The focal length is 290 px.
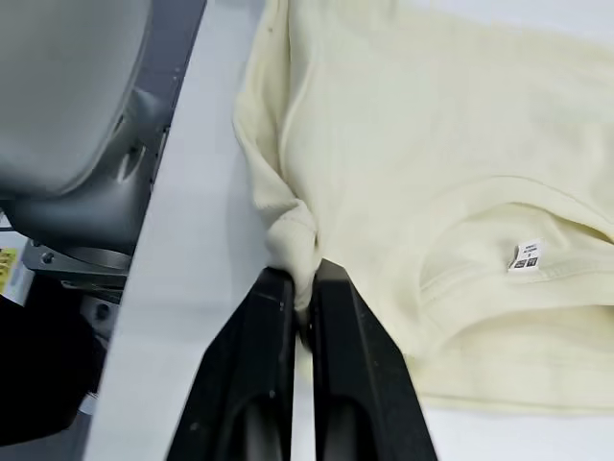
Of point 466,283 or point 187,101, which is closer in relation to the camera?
point 466,283

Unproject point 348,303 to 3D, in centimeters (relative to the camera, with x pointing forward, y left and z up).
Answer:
(6.8, -1.0, -1.4)

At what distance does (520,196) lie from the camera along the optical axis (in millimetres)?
162

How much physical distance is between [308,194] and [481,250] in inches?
3.71

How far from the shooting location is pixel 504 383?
137mm

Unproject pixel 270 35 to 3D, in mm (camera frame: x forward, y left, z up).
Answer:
(157, 20, 114)

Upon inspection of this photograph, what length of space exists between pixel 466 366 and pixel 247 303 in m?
0.118

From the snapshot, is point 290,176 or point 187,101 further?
point 187,101

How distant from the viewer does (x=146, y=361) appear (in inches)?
5.07

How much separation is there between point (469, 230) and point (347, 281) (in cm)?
10.9

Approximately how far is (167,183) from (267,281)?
0.374 feet

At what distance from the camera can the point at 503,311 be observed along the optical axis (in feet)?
0.449

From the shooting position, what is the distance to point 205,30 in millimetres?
192

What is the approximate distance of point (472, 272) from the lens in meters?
0.139

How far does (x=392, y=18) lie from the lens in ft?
0.626

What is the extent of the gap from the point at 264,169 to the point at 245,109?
3.9 centimetres

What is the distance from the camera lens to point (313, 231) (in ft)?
0.320

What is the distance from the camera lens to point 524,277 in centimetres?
14.5

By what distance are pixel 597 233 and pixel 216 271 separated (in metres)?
0.209

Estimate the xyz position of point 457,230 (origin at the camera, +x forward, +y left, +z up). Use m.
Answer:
(0.149, -0.077, 0.008)
